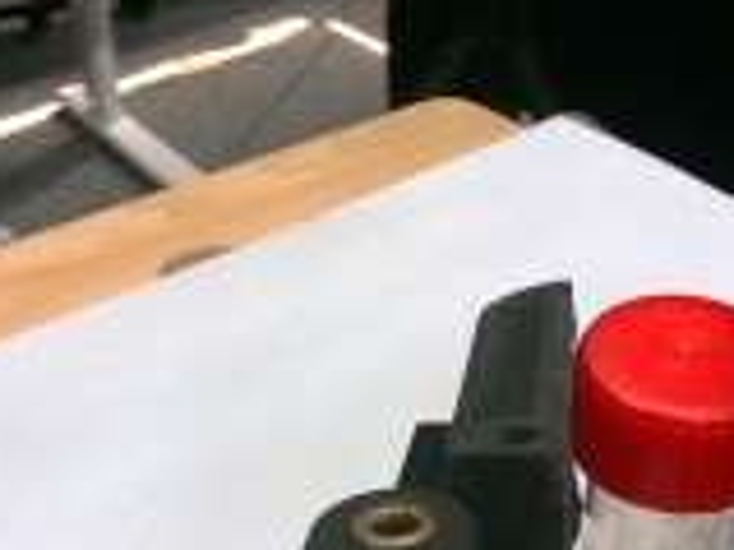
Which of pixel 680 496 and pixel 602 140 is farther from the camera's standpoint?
pixel 602 140

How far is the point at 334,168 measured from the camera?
0.62m

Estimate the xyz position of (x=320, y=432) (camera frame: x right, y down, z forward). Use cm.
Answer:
(-1.7, 6.2, 40.2)

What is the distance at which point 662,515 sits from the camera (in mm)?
88

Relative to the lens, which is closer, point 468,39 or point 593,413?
point 593,413

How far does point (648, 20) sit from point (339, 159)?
816mm

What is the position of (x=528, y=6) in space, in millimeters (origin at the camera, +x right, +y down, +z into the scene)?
(242, -399, 1504)

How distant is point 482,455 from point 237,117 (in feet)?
6.41

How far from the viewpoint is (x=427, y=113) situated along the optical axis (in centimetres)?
68.3

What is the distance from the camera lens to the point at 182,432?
1.326 feet

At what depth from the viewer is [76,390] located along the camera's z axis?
1.397 feet

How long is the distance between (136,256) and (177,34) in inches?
72.80

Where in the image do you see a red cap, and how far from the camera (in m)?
(676, 404), 0.078 m

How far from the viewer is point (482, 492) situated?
0.07m

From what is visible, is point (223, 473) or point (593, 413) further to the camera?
point (223, 473)

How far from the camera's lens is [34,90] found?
206.4 centimetres

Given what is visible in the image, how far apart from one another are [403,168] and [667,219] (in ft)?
0.55

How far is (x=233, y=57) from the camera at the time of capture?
87.43 inches
